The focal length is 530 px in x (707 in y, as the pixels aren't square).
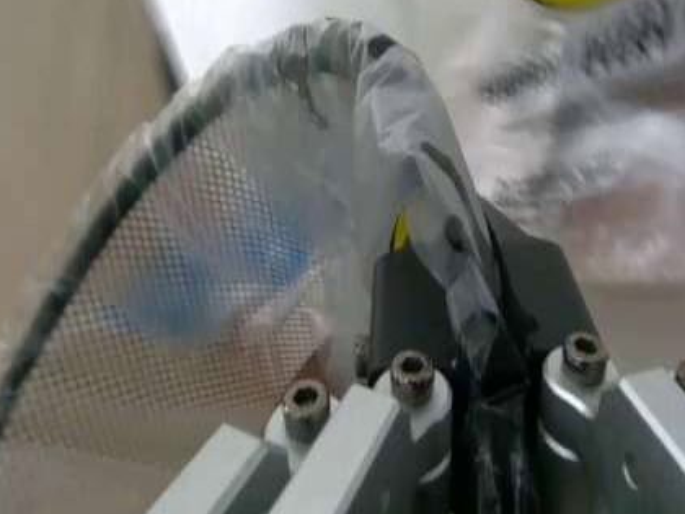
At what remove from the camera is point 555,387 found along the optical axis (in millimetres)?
86

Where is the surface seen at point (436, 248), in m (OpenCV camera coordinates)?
(0.020, -0.001, 0.109)

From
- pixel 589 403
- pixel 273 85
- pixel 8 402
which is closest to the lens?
pixel 589 403

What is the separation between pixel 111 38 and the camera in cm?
230.2

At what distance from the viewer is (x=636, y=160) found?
32.0 cm

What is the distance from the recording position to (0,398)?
210 millimetres

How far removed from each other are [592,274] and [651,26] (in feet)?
0.432

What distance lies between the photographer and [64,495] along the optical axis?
0.711 feet

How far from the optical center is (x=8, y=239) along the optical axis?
2051 mm

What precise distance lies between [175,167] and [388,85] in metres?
0.107

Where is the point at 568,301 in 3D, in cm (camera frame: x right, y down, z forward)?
(4.5, 0.7, 10.1)

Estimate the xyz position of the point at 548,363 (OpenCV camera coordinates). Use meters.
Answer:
(0.036, 0.014, 0.089)

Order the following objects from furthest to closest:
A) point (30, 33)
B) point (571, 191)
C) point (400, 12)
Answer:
1. point (30, 33)
2. point (400, 12)
3. point (571, 191)

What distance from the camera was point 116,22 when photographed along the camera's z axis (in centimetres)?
231.8

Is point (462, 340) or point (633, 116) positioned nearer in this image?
point (462, 340)

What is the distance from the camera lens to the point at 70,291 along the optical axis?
0.215 metres

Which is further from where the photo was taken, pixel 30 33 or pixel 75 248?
pixel 30 33

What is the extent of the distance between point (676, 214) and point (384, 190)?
10.49 inches

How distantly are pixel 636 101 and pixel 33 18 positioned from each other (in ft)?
7.602

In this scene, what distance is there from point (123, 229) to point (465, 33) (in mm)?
295

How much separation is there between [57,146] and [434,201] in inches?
92.66

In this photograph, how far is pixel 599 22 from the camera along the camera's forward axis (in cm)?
32.1

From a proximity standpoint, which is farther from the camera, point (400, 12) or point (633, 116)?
point (400, 12)
